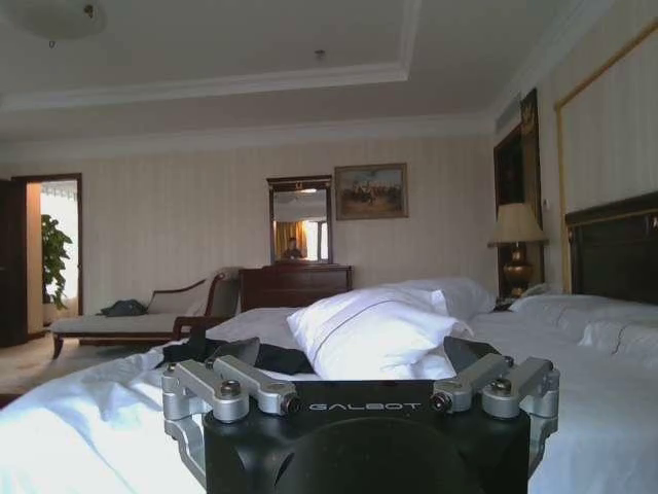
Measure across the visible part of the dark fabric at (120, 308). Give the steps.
True span ~ 43.4 cm
Endpoints: (104, 308), (146, 308)
Apparent span = 146 - 104 = 42 px
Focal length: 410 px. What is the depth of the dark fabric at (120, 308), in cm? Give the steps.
Distance from the camera = focal length * true span / apparent span = 410 * 43.4 / 42 = 423.7 cm
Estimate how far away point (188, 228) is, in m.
4.493
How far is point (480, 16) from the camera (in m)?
2.564
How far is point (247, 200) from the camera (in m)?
4.442
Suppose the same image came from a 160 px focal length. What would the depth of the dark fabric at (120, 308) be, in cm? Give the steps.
Distance from the camera = focal length * true span / apparent span = 160 * 43.4 / 42 = 165.3 cm
